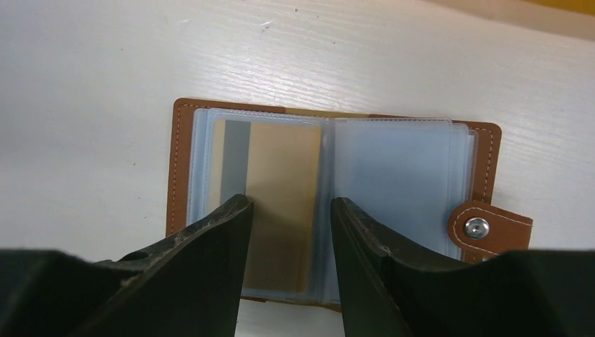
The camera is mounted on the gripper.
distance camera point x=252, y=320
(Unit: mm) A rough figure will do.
169

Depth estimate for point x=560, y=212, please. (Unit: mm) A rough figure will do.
154

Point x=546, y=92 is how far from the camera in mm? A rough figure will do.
151

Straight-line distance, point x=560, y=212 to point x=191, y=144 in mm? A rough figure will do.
196

